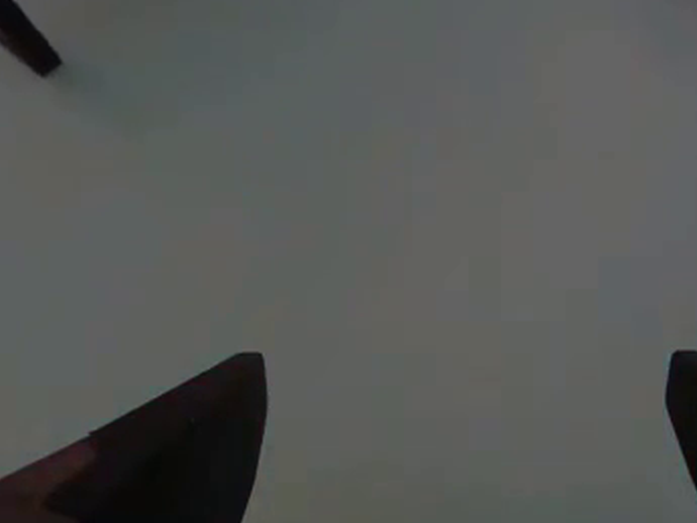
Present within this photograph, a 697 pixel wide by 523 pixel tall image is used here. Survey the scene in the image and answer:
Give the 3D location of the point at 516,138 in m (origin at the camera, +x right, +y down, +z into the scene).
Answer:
(0.060, -0.044, 0.228)

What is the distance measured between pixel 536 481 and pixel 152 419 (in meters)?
0.138

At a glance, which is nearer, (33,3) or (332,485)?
(332,485)

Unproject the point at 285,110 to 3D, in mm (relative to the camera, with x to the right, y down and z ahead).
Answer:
(-22, -55, 244)

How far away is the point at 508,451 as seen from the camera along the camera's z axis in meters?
0.190

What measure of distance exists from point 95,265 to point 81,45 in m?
0.095

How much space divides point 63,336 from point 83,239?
35mm

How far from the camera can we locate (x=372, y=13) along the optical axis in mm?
256

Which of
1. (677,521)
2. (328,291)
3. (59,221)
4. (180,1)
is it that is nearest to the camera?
(677,521)

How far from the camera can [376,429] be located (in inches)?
7.80

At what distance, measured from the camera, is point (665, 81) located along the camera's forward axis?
0.229 meters

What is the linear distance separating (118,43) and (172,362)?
0.133m

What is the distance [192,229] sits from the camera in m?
0.231

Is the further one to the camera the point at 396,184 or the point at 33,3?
the point at 33,3

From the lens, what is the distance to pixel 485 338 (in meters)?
0.204

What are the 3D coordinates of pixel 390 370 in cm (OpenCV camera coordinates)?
(1.4, 3.4, 20.4)

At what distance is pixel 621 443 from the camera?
7.36 inches

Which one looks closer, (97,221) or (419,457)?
(419,457)

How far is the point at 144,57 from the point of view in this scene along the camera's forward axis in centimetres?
26.1

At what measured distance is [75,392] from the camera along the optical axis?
0.214m

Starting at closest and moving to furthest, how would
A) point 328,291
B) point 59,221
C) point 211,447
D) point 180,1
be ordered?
point 211,447, point 328,291, point 59,221, point 180,1

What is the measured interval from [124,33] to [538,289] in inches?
7.42

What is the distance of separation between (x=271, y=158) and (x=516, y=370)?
11.3cm
